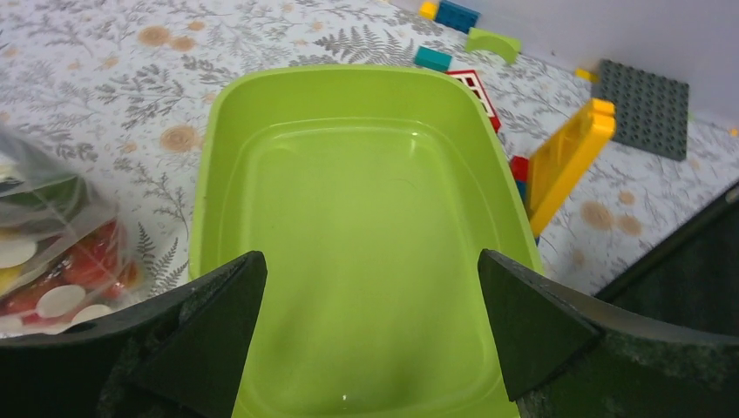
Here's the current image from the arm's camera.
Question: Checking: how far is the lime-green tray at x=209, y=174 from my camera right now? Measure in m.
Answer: 0.323 meters

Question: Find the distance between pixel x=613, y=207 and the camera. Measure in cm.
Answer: 45.3 centimeters

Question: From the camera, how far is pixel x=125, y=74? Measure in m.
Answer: 0.464 meters

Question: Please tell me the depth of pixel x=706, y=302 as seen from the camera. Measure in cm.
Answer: 24.8 centimeters

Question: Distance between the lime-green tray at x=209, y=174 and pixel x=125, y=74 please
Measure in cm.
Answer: 26.0 centimeters

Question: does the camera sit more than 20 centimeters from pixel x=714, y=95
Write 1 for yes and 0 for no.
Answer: 1

